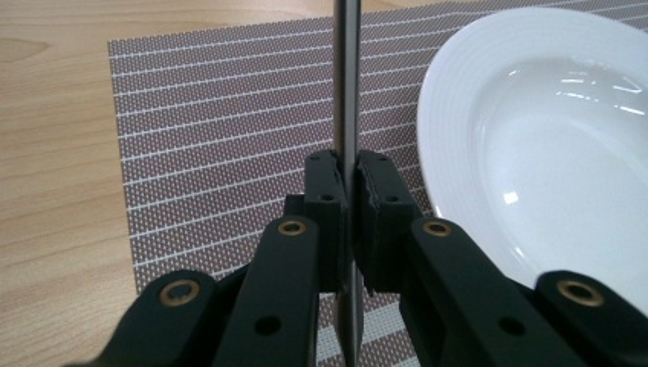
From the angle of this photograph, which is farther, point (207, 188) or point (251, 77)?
point (251, 77)

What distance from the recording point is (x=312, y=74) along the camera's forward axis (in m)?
0.19

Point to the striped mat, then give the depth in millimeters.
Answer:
[222, 144], 166 millimeters

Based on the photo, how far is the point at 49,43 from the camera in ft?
0.58

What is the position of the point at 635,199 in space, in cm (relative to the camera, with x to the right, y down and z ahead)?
(17.1, 0.9, 18.2)

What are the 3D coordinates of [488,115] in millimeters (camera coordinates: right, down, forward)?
(88, -37, 177)

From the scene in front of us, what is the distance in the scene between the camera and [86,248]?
0.454 ft

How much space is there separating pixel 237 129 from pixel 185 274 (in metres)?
0.12

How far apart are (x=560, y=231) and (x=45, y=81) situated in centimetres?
27.3

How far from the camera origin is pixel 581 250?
16.5cm

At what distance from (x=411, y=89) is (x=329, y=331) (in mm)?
143

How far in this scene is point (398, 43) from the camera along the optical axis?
213 millimetres

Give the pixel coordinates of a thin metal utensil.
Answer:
[347,92]

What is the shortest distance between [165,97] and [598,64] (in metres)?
0.24

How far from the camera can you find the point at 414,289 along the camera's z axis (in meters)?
0.08

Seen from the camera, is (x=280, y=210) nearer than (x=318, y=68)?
Yes

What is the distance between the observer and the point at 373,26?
217 millimetres

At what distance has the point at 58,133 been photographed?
15.7 centimetres
